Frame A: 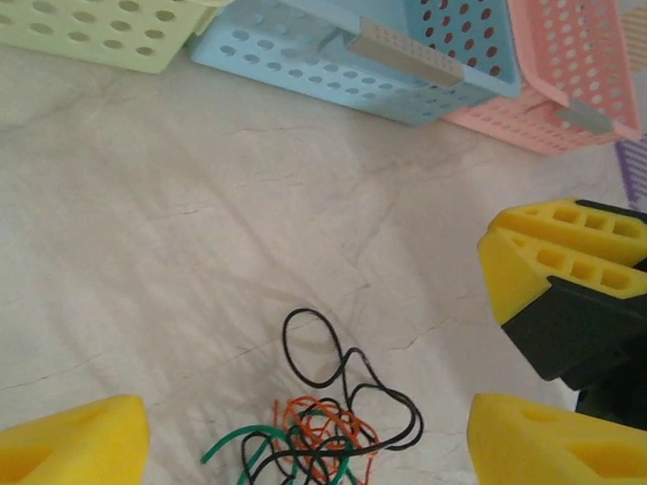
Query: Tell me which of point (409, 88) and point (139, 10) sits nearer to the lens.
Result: point (139, 10)
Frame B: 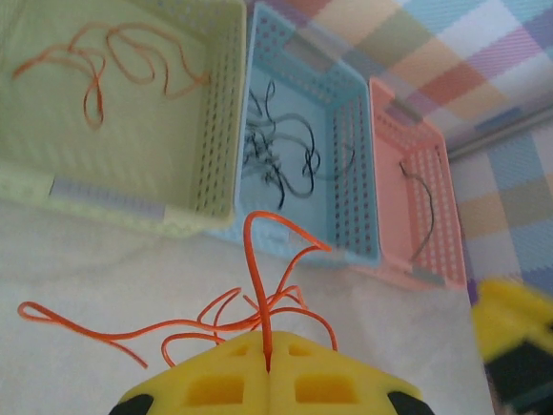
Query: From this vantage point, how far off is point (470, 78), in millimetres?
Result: 669 millimeters
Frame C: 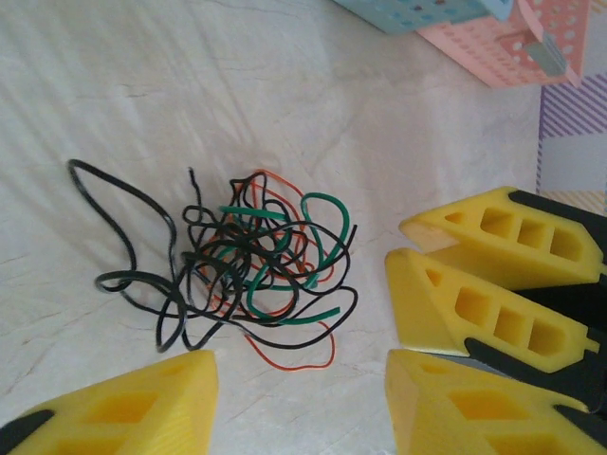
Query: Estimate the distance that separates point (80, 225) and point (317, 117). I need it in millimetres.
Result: 151 millimeters
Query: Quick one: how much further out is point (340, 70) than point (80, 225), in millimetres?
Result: 98 millimeters
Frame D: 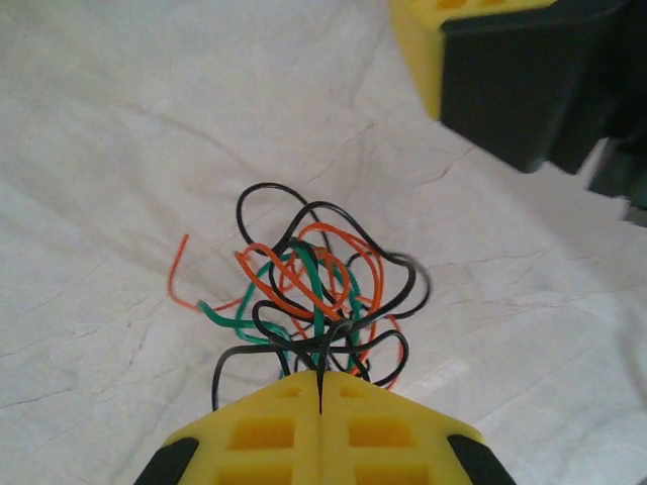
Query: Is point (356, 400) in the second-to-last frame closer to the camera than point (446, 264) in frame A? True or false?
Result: true
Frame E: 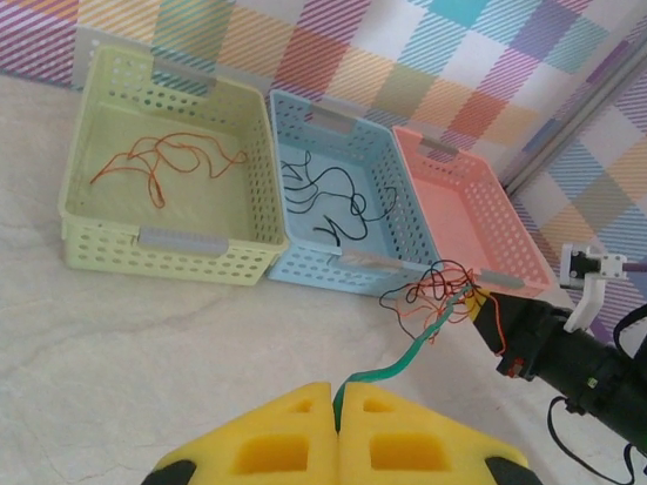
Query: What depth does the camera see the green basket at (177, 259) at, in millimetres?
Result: 453 millimeters
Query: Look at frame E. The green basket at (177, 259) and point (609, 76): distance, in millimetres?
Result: 841 millimeters
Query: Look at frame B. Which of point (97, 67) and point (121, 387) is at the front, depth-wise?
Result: point (121, 387)
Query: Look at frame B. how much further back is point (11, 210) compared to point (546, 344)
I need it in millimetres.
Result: 45 millimeters
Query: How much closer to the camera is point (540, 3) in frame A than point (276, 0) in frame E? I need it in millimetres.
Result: 94 millimeters
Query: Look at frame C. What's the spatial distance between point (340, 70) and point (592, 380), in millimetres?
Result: 215 millimeters
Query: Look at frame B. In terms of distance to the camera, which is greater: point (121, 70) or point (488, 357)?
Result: point (121, 70)
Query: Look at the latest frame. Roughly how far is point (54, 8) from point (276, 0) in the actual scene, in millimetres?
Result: 268 millimeters
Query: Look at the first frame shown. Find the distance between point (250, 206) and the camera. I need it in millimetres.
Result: 258 millimeters
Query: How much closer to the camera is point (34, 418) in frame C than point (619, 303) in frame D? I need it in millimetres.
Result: 201 millimeters
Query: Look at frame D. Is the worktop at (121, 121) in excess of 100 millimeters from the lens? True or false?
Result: true
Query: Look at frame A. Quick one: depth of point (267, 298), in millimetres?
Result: 253 millimeters
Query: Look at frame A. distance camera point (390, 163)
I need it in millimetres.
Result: 336 millimeters
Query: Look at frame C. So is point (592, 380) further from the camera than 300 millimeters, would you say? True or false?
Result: false
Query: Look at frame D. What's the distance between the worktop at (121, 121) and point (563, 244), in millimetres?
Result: 275 millimeters
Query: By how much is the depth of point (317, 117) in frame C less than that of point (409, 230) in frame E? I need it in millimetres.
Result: 393 millimeters
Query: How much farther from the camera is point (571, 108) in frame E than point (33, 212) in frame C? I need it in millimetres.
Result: 747 millimeters
